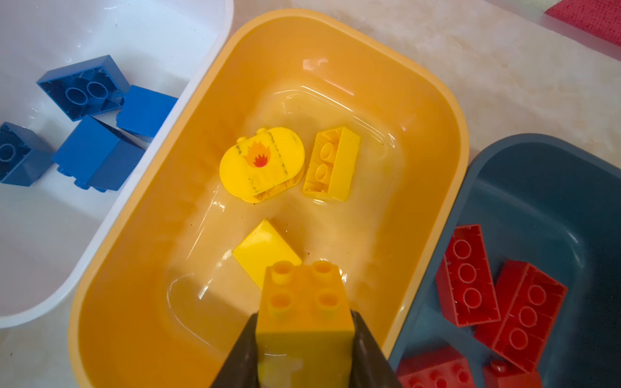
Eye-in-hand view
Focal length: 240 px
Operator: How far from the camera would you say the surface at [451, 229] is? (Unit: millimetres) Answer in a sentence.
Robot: Seen from the camera, the surface at [451, 229] lies at a depth of 140mm.
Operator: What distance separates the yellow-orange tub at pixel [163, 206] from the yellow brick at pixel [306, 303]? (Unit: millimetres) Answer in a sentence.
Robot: From the yellow-orange tub at pixel [163, 206] to the yellow brick at pixel [306, 303] it is 123mm.
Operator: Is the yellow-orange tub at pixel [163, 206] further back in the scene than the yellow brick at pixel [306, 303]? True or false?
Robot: true
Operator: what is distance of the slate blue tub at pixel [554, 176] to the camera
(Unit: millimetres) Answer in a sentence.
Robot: Relative to the camera, the slate blue tub at pixel [554, 176] sits at a depth of 170mm.
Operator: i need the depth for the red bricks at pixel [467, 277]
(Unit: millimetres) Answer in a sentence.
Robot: The range from the camera to the red bricks at pixel [467, 277] is 181mm.
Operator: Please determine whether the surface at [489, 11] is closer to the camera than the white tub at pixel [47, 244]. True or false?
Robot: false
